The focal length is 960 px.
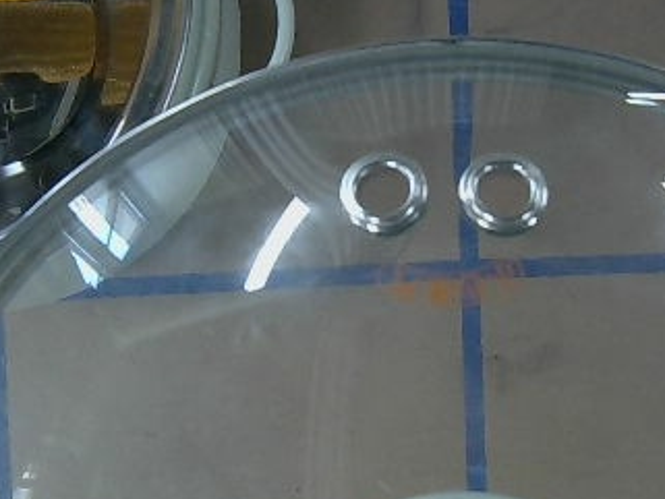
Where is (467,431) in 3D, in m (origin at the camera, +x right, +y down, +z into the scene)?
(0.068, 0.092, 0.475)

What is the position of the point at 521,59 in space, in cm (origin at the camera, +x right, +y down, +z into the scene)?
(3.9, -3.9, 19.8)

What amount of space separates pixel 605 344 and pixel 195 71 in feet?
0.806

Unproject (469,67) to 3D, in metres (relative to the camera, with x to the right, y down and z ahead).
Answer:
(0.029, -0.038, 0.201)

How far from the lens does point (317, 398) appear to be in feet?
1.368

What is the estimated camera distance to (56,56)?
44.5 centimetres

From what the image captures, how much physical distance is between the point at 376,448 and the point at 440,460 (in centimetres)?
3.6

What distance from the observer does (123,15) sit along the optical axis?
0.442 meters

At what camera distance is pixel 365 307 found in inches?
18.39

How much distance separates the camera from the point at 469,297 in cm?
47.7

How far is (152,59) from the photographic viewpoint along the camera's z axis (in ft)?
1.178

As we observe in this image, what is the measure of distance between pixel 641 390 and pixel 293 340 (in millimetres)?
201

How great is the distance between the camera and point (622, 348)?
473 millimetres

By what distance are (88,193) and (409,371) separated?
0.290 m

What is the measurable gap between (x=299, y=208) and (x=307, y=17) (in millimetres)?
278

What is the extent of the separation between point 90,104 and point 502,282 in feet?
0.698

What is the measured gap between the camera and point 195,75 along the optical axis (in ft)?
1.199

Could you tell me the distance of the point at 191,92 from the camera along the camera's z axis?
36.4 cm
